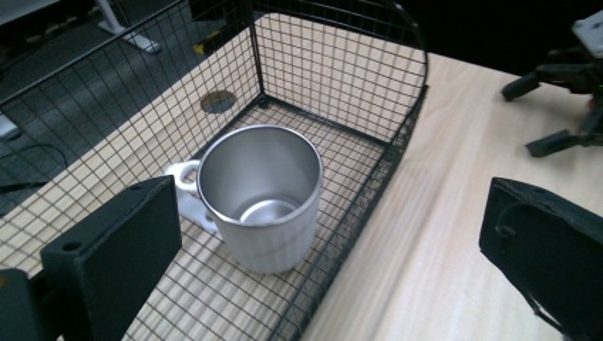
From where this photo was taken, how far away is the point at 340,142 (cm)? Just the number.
37.5
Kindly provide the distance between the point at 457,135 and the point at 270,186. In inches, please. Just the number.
9.5
